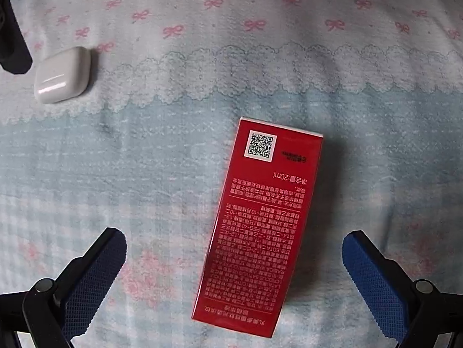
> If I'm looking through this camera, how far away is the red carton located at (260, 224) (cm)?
The camera is separated from the red carton located at (260, 224) by 11.2cm.
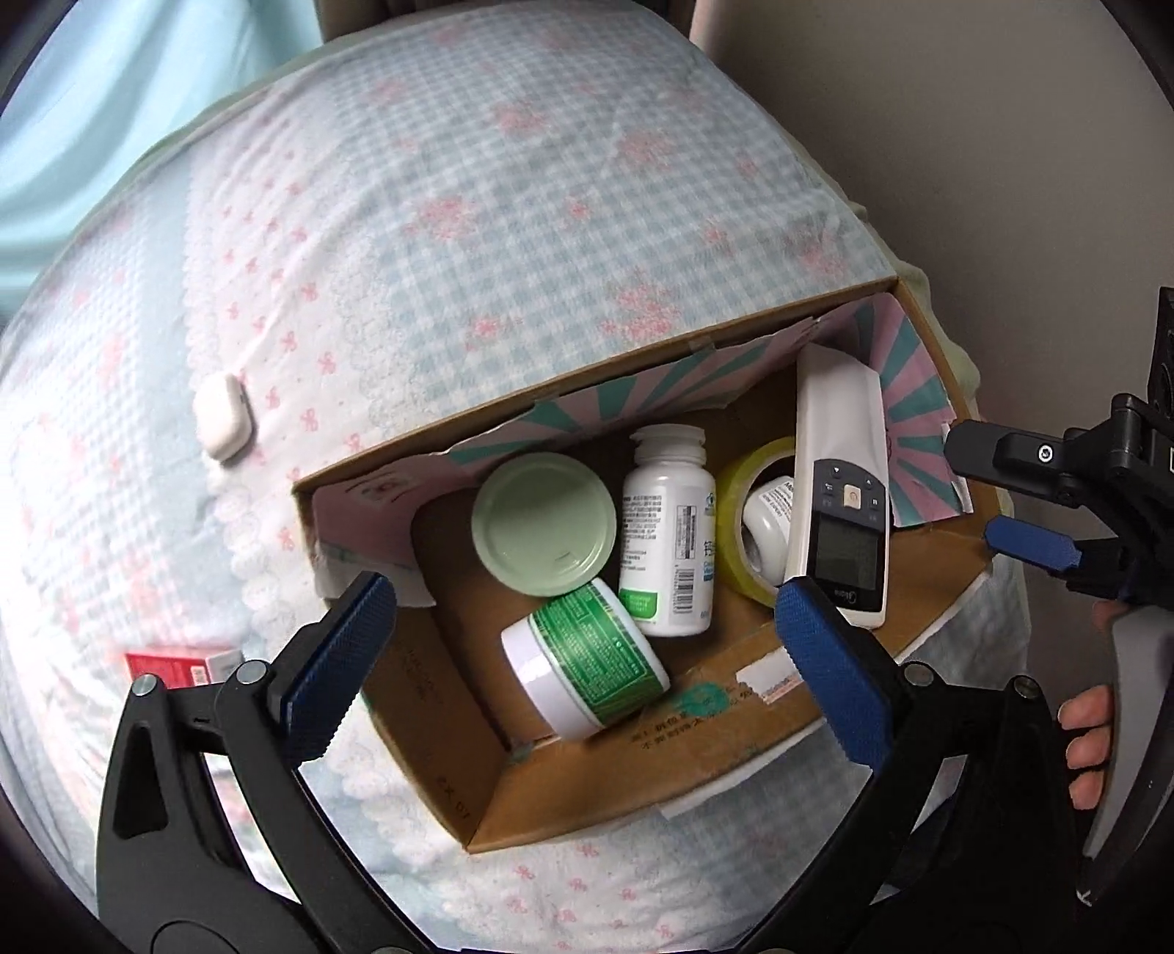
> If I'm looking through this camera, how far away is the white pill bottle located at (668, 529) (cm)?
The camera is separated from the white pill bottle located at (668, 529) by 21.3cm.
